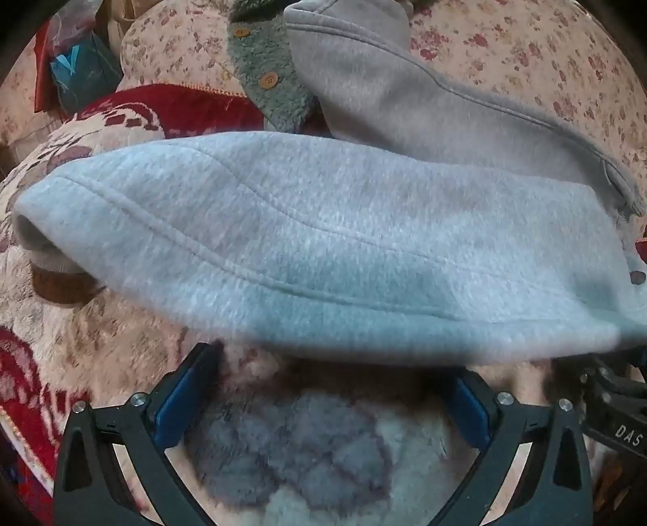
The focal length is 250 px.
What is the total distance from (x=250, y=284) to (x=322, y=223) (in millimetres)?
48

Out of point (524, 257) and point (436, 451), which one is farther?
point (524, 257)

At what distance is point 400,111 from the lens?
0.186 metres

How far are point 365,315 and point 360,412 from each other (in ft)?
0.128

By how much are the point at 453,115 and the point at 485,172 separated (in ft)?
0.275

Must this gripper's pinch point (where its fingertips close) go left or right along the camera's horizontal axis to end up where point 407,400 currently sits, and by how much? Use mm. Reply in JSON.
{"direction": "right", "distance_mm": 35}

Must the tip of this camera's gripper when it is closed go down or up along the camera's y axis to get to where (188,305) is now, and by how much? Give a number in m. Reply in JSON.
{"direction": "up", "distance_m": 0.022}

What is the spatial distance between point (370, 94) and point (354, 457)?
25.1 cm

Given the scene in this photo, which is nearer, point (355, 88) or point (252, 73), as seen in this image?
point (355, 88)

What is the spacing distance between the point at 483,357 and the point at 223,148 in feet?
0.513

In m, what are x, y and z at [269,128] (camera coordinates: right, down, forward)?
(-0.067, -0.182, 0.273)

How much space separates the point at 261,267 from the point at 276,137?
0.261ft

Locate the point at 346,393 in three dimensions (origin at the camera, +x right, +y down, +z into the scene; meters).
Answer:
(0.010, 0.049, 0.090)

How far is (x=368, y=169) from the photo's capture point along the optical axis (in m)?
0.144

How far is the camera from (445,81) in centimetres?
21.0

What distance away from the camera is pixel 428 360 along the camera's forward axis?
9.0cm

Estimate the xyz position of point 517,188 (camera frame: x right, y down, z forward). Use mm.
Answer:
(173, -73, 159)

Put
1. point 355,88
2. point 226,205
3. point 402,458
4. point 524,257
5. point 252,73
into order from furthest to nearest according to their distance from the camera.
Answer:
point 252,73, point 355,88, point 524,257, point 226,205, point 402,458

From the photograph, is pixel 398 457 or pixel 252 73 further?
pixel 252 73

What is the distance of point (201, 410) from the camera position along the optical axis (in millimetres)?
89

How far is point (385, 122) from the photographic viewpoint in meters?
0.191

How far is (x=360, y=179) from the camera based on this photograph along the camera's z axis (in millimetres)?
140

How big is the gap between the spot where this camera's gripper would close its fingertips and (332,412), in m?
0.049

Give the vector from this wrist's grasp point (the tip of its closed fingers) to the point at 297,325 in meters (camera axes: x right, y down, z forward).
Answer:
(-0.009, -0.015, -0.040)

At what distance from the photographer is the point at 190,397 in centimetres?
8.0

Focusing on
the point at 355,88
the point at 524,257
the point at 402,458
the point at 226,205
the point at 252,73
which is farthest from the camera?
the point at 252,73

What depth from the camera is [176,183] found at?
8.8cm
